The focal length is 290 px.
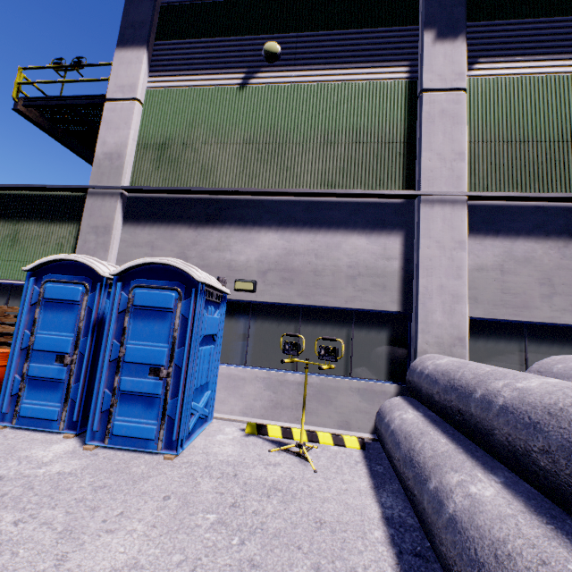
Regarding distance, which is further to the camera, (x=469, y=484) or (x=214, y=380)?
(x=214, y=380)

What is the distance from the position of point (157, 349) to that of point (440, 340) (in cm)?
517

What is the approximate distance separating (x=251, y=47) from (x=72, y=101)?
5296 mm

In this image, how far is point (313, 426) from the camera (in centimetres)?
588

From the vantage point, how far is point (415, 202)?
6.33 metres

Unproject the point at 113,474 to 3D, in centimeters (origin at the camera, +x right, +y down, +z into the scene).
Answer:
(-219, 239, 363)

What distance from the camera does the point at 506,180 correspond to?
6.15 m

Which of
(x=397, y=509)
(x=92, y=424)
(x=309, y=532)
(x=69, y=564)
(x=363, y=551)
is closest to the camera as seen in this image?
(x=69, y=564)

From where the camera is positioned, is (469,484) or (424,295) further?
(424,295)

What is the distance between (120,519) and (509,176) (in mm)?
8643

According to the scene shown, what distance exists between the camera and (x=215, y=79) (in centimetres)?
752

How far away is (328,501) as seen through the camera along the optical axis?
11.3 ft

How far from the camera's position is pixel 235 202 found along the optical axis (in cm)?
691

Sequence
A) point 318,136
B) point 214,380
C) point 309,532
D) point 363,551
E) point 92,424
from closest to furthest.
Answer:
point 363,551, point 309,532, point 92,424, point 214,380, point 318,136

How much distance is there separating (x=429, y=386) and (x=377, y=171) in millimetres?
4714

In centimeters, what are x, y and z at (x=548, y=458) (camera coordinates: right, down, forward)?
(186, 122, 203)

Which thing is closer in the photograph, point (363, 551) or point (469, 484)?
point (469, 484)

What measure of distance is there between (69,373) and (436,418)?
226 inches

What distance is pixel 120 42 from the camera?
786 cm

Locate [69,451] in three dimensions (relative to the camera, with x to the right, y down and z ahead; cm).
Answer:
(-311, 238, 410)

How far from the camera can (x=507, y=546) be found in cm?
175

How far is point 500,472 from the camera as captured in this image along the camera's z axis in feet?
7.98

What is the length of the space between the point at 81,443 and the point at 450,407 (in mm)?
5325
